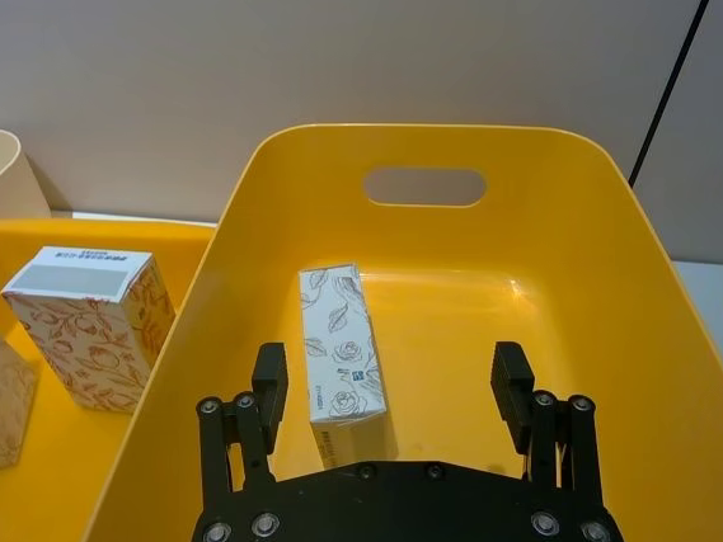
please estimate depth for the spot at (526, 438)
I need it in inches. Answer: 5.7 in.
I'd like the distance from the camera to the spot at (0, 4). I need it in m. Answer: 0.324 m.
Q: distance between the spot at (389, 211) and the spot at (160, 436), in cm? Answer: 21.2 cm.
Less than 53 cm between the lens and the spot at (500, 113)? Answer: Yes.
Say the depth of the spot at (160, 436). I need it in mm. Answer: 183 mm.
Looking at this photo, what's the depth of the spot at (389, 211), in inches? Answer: 13.6 in.
